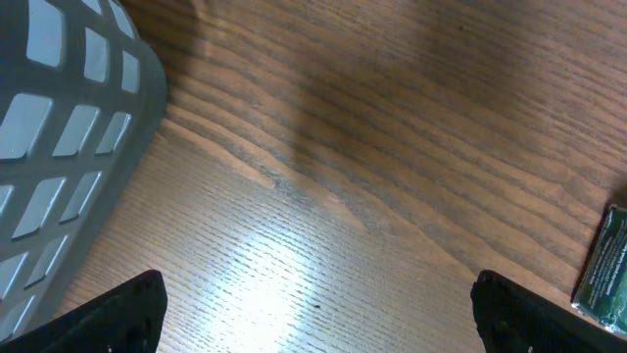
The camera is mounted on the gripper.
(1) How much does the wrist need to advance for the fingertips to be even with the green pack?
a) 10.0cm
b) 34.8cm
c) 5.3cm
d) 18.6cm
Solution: c) 5.3cm
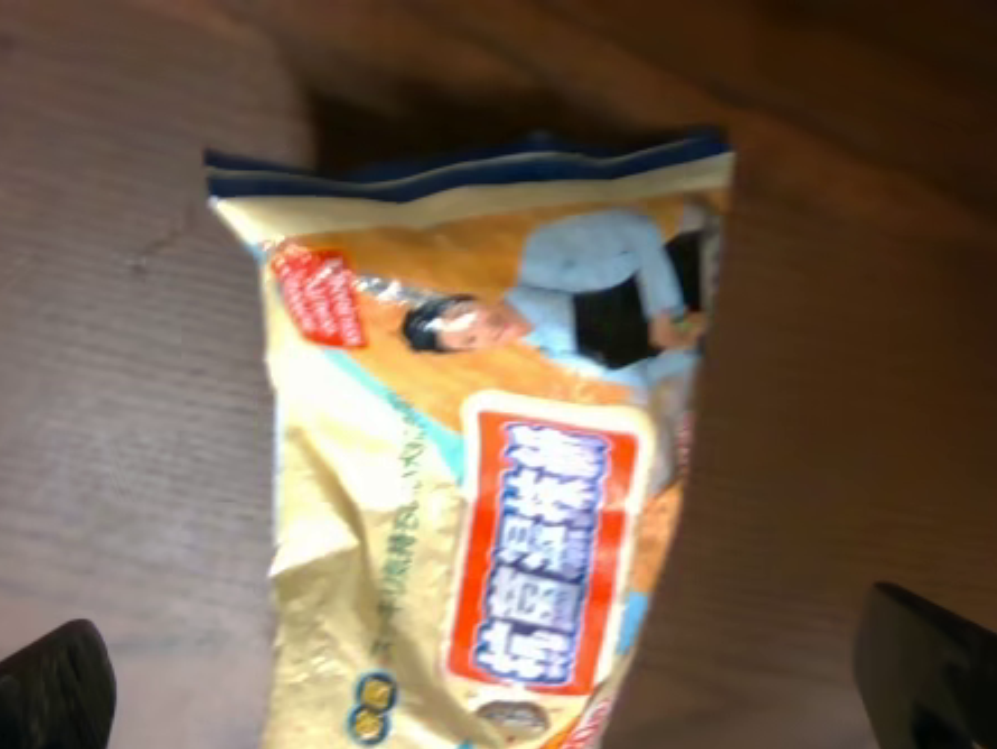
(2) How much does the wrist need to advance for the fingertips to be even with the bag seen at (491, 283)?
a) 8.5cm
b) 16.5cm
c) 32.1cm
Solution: a) 8.5cm
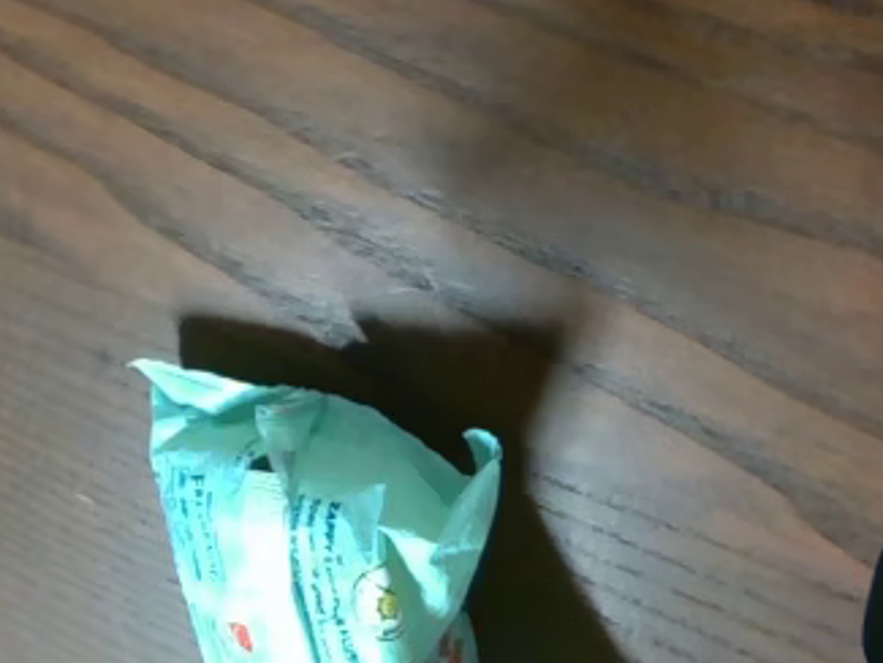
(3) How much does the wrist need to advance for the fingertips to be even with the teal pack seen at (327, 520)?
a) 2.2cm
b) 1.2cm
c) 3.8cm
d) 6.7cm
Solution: c) 3.8cm
